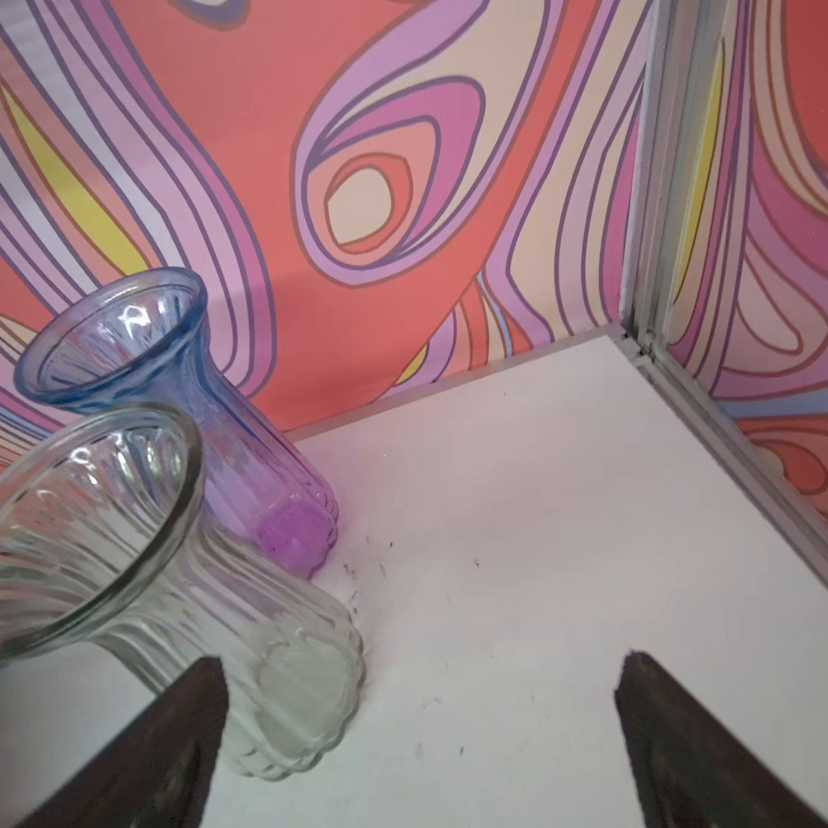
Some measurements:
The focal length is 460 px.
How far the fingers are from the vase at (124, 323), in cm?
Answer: 26.6 cm
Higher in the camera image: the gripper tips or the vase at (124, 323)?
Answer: the vase at (124, 323)
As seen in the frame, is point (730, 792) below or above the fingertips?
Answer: below
